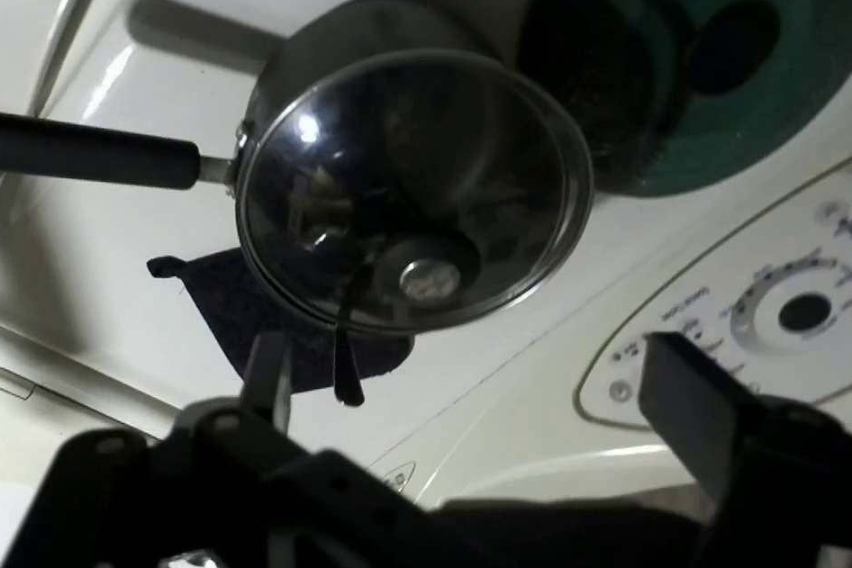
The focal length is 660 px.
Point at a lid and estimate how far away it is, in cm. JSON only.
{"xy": [414, 202], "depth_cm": 36.0}
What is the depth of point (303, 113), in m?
0.339
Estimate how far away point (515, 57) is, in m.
0.439
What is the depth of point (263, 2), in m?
0.404
